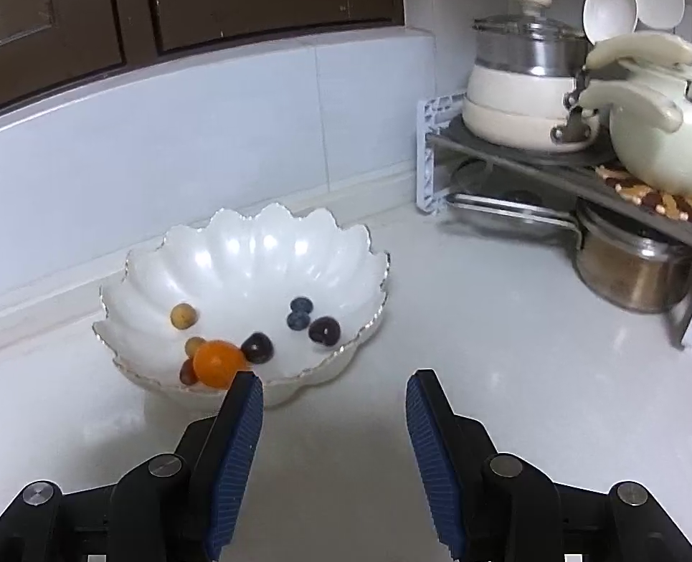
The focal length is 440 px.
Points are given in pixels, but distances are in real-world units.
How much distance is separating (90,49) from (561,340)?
1.996ft

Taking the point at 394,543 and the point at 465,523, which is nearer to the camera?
the point at 465,523

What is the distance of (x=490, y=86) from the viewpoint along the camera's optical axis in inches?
17.52

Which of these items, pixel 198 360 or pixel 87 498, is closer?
pixel 87 498

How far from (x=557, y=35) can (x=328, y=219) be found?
0.332 metres

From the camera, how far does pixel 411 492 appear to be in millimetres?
291

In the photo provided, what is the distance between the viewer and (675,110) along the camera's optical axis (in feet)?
0.866

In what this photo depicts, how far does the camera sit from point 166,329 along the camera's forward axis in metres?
0.434

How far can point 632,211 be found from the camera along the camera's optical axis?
13.94 inches

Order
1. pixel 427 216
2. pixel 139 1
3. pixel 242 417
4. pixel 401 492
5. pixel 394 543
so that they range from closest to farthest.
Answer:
pixel 242 417
pixel 394 543
pixel 401 492
pixel 139 1
pixel 427 216

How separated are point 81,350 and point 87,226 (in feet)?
0.466

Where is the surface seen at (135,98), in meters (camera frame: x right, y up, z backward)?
(-0.225, 0.193, -0.405)

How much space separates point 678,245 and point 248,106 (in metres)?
0.492

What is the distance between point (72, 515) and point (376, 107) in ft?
1.899

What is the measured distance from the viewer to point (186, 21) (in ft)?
1.448

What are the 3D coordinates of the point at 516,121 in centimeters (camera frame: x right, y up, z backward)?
(18.7, 17.1, -43.3)

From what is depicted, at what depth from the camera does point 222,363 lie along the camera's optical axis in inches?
13.71

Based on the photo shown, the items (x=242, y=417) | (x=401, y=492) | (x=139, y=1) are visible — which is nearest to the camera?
(x=242, y=417)

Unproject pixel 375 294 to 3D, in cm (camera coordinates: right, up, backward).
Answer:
(2.6, -1.2, -39.3)

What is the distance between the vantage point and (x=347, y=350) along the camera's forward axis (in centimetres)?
32.5

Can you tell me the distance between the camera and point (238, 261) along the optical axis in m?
0.508

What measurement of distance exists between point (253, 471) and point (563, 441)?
0.246 meters

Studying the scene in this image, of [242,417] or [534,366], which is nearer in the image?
[242,417]
